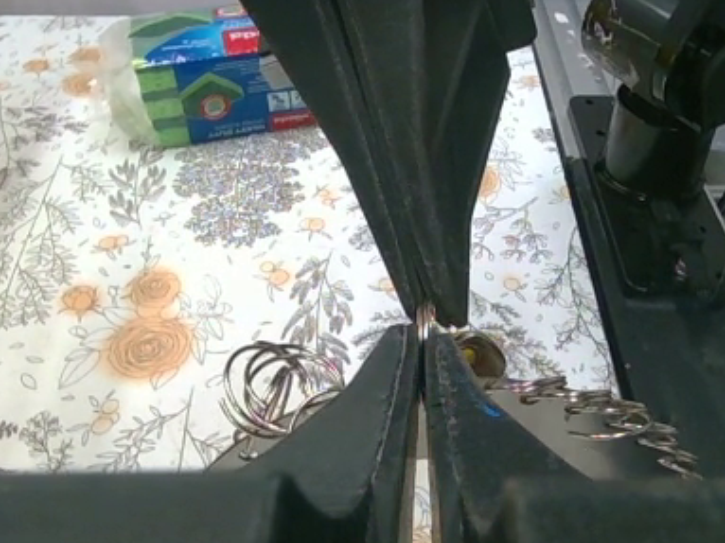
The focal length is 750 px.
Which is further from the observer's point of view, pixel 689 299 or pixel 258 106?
pixel 258 106

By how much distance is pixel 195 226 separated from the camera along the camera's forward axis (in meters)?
0.454

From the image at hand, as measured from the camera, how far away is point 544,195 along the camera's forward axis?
463mm

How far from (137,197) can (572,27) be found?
1.281ft

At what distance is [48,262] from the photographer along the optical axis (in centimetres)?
43.6

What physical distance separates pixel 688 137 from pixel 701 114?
32 millimetres

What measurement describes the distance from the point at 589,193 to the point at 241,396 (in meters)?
0.249

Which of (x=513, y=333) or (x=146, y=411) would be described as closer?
(x=146, y=411)

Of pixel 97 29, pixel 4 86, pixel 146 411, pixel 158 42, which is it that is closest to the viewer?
pixel 146 411

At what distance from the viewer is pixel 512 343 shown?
37.9 cm

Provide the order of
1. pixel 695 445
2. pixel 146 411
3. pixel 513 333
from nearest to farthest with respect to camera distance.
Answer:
1. pixel 695 445
2. pixel 146 411
3. pixel 513 333

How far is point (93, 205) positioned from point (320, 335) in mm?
182

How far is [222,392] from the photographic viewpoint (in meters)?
0.365

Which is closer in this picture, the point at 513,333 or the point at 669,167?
the point at 513,333

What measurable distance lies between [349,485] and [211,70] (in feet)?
1.451

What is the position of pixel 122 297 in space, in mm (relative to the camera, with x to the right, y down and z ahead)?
(-129, 14, 413)

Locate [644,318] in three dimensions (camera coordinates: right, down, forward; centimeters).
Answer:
(15.2, 2.5, 38.8)

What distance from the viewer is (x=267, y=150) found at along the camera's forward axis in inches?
20.00

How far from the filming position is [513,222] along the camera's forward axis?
446 mm

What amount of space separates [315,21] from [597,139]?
386mm

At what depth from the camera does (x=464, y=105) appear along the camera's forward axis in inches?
7.24

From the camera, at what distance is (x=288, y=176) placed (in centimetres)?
48.6

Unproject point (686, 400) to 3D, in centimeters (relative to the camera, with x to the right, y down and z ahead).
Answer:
(15.7, 6.3, 34.9)
